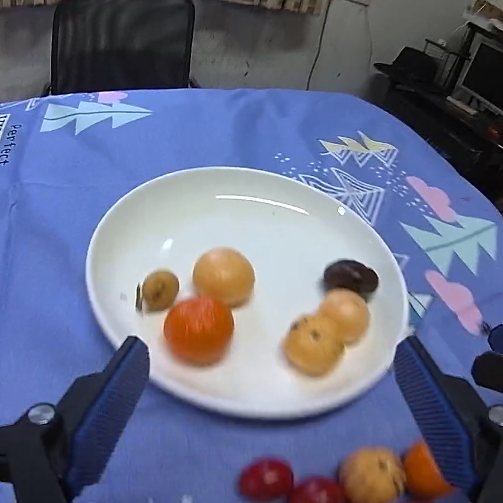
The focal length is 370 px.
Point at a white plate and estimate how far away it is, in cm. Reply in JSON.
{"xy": [288, 229], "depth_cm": 36.6}
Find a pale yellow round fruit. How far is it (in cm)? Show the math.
Location: (221, 272)
Edge pixels: (196, 263), (254, 287)
Apparent span = sqrt((254 - 196)^2 + (287 - 263)^2) = 63 px
True span: about 4.7 cm
Depth = focal length * true span / apparent span = 370 * 4.7 / 63 = 27.6 cm
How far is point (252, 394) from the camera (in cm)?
22.5
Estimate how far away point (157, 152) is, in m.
0.425
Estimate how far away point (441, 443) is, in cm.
7.7
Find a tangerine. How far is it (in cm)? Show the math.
Location: (198, 326)
Edge pixels: (165, 318), (229, 341)
Apparent span = sqrt((229 - 165)^2 + (341 - 318)^2) = 68 px
True span: about 4.3 cm
Depth = focal length * true span / apparent span = 370 * 4.3 / 68 = 23.4 cm
